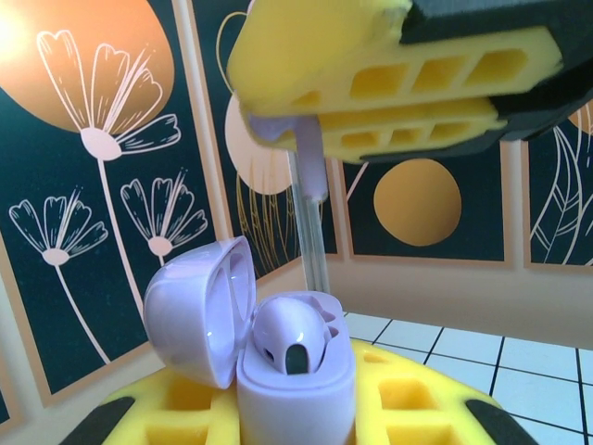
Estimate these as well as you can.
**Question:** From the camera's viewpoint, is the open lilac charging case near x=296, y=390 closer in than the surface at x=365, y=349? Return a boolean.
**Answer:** True

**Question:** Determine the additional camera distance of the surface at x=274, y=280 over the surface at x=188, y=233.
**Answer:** ~18.6 cm.

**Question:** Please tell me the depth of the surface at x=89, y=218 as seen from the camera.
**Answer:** ~48.8 cm.

